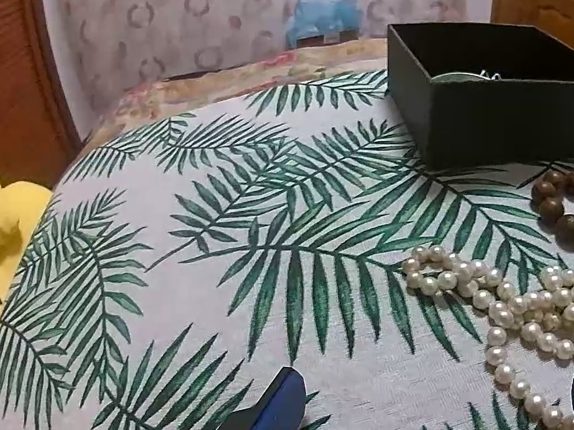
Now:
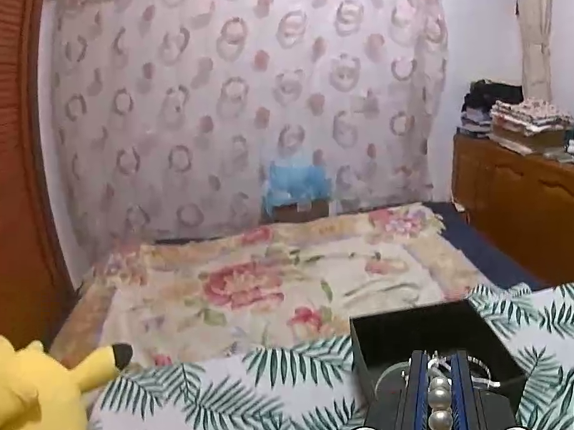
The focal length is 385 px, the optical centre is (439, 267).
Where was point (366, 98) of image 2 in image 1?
out of view
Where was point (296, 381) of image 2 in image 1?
[310, 107]
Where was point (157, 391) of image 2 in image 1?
[133, 147]
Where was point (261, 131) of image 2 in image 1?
out of view
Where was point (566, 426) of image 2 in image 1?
out of view
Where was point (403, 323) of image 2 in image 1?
[455, 40]
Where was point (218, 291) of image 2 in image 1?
hidden
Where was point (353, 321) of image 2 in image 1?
[397, 30]
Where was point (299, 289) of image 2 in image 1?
hidden
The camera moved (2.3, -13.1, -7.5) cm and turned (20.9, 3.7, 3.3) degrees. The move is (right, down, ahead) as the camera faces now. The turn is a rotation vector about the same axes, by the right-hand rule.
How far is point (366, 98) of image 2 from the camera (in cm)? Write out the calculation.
In image 1: out of view, so can't triangulate
Estimated depth ≈ 197.6 cm
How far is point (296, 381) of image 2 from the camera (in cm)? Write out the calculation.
In image 1: (310, 107)
Lens distortion: too large to triangulate
Estimated depth ≈ 36.1 cm
